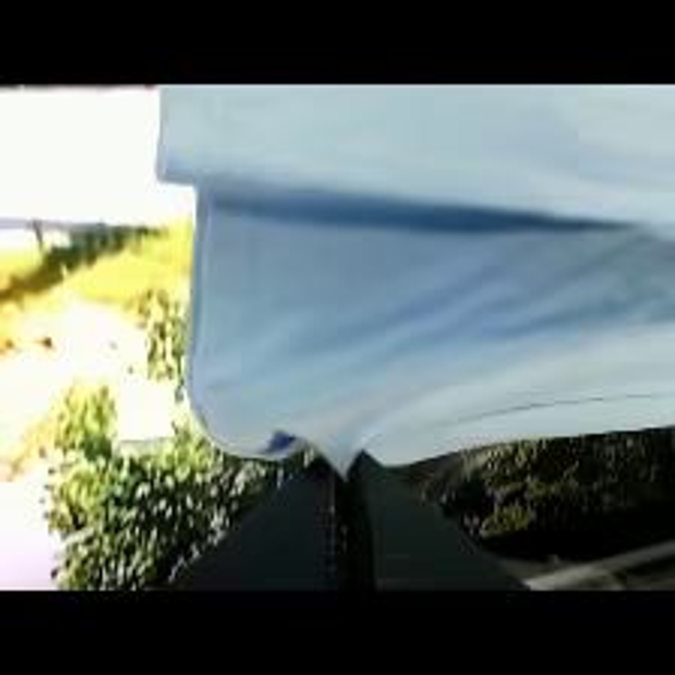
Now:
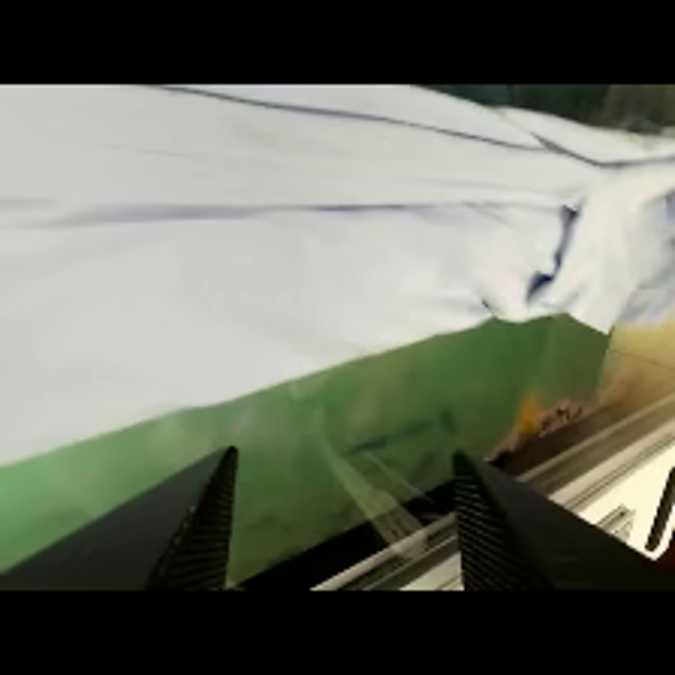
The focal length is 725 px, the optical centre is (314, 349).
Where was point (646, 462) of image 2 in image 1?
out of view
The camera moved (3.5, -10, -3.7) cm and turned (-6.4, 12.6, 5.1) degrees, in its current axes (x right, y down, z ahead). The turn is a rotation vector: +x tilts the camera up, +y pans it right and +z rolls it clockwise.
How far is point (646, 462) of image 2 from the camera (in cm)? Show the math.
In image 1: out of view, so can't triangulate
Depth ≈ 93.0 cm
